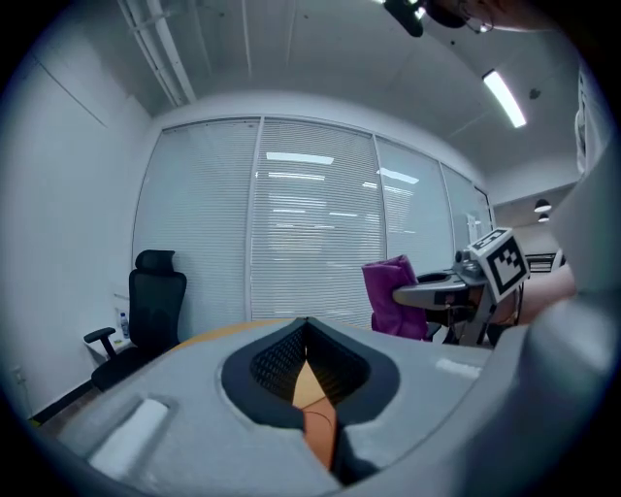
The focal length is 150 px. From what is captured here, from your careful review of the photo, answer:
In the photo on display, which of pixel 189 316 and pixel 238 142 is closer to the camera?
pixel 189 316

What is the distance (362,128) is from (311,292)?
1.690 m

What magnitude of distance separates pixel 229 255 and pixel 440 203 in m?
2.323

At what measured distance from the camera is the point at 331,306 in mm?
1097

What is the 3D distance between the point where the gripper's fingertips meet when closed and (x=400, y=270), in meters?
0.147

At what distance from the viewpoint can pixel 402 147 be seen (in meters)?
1.381

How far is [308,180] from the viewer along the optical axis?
113.6 cm

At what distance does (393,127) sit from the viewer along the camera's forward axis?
1371 millimetres

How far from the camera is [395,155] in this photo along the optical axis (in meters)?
1.340

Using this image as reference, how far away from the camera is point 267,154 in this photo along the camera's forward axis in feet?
3.575

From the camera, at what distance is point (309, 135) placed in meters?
1.170

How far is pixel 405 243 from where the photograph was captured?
49.53 inches

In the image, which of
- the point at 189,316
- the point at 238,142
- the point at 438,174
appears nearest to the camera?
the point at 189,316

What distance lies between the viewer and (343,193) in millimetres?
1181

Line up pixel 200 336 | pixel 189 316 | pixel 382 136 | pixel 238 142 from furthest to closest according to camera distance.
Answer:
pixel 382 136, pixel 238 142, pixel 189 316, pixel 200 336

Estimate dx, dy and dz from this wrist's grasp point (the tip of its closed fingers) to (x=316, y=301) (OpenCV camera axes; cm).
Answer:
(5.1, 37.1, 96.9)

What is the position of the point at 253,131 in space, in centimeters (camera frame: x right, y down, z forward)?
(-50.1, -104.0, 108.6)

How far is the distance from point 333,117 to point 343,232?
47.66 inches

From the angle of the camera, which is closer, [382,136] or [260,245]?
[260,245]

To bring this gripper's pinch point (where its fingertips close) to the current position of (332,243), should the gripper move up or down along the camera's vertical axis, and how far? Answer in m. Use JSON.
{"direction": "up", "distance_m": 0.076}

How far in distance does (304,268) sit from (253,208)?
23.24 inches

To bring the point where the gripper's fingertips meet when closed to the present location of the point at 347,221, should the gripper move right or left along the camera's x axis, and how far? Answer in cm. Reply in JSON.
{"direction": "right", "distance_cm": 31.0}

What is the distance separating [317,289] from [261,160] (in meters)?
1.133

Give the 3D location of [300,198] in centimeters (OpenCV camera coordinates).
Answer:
(-6.8, -37.2, 111.3)

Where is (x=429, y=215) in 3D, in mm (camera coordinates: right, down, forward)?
(1354, -350, 1364)

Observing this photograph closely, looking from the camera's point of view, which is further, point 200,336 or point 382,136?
point 382,136

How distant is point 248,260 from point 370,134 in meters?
1.714
